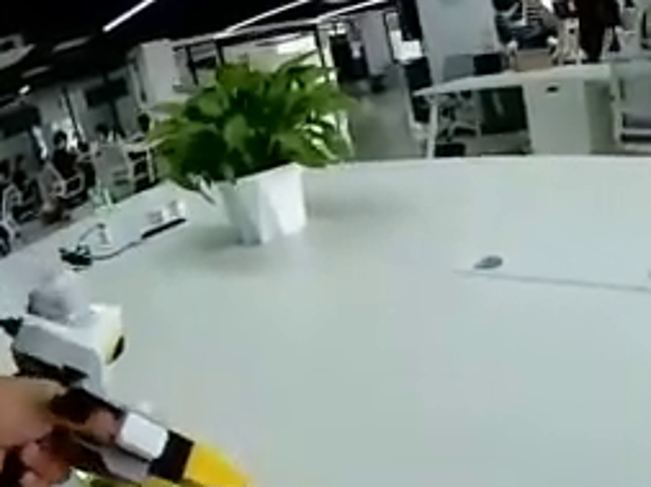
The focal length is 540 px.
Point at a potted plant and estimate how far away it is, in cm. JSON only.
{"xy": [243, 140], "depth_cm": 82.7}
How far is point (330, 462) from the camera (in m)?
0.405
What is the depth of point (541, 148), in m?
3.031
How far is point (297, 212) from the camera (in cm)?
97.3
